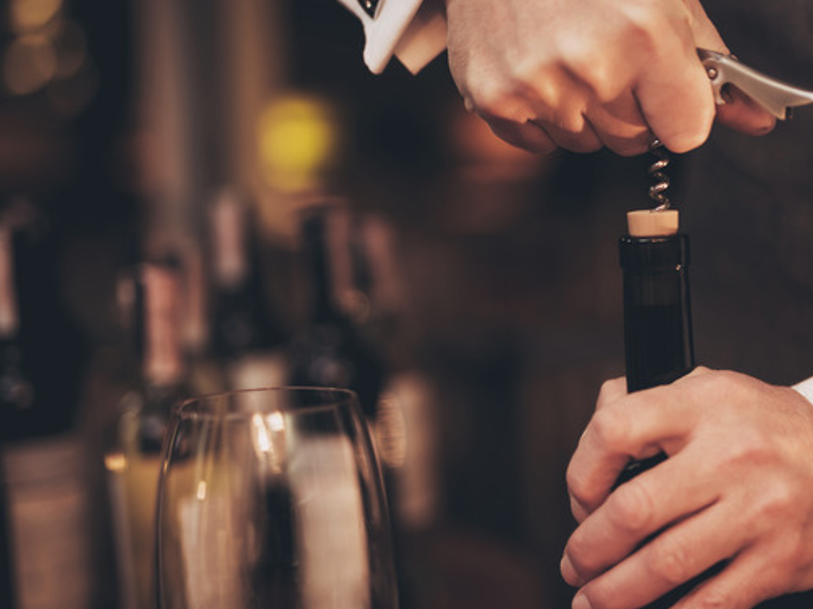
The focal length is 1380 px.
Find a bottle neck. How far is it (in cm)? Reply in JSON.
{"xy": [657, 310], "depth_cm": 58.0}
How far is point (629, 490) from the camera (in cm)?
56.4
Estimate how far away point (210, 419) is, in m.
0.54
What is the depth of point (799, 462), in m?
0.59
